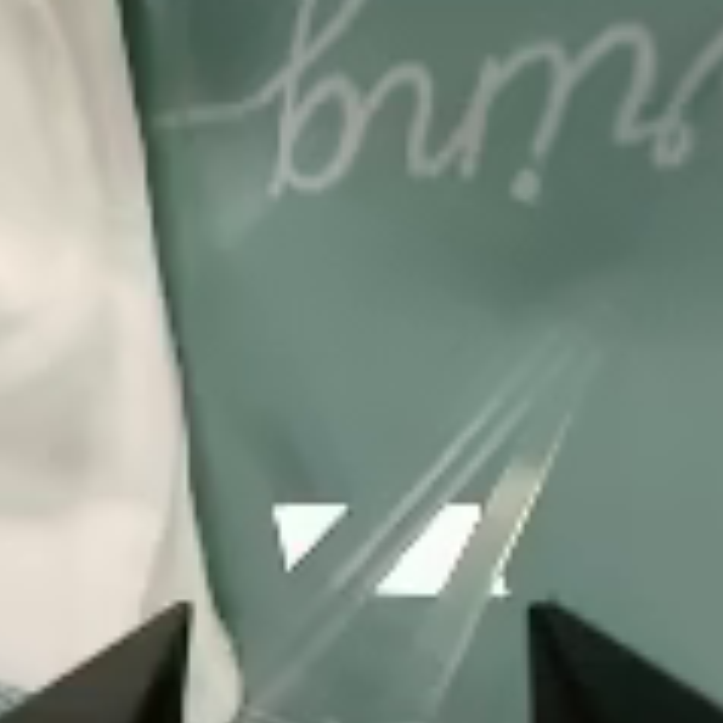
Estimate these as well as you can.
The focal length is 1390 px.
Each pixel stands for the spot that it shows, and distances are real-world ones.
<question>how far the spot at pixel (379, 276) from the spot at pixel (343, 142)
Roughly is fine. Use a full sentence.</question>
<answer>The Euclidean distance from the spot at pixel (379, 276) to the spot at pixel (343, 142) measures 0.02 m.</answer>
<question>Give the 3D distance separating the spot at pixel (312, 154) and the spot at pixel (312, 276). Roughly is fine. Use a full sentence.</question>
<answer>The real-world distance between the spot at pixel (312, 154) and the spot at pixel (312, 276) is approximately 0.02 m.</answer>
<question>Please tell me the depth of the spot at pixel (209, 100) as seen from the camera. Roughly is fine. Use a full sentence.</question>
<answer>The distance between the lens and the spot at pixel (209, 100) is 0.21 m.</answer>
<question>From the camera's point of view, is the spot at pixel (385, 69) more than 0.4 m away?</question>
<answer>No.</answer>
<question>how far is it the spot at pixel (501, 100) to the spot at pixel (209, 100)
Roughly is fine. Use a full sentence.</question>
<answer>The straight-line distance between the spot at pixel (501, 100) and the spot at pixel (209, 100) is 0.05 m.</answer>
